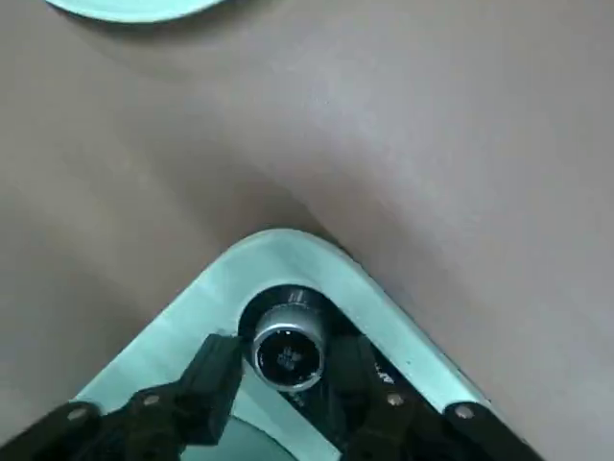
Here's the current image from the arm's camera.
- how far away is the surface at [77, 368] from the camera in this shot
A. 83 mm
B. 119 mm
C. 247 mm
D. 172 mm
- C.
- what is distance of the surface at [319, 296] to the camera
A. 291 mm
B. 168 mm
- B.
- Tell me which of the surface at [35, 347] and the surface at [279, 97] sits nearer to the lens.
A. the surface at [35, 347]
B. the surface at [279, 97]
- B.
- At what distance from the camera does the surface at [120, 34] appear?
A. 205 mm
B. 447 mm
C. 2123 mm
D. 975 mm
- A.
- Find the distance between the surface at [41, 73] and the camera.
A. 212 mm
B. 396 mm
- A.
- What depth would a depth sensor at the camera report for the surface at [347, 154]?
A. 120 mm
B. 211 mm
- B.
